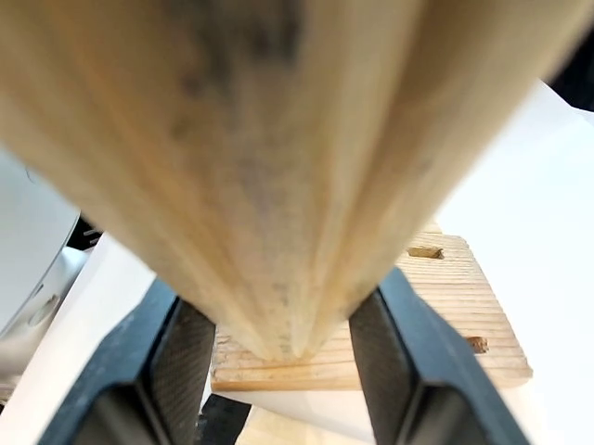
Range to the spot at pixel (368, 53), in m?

0.034 m.

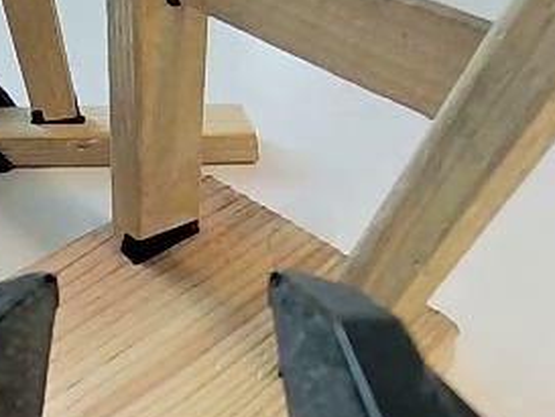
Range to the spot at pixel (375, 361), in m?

0.071 m.

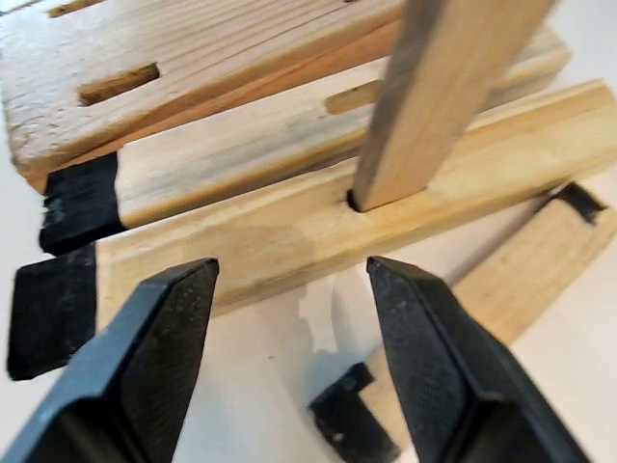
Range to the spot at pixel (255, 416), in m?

0.105 m.

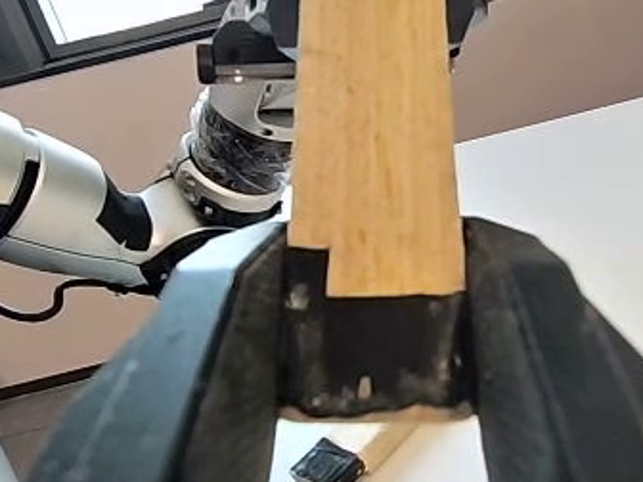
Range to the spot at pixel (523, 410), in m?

0.065 m.

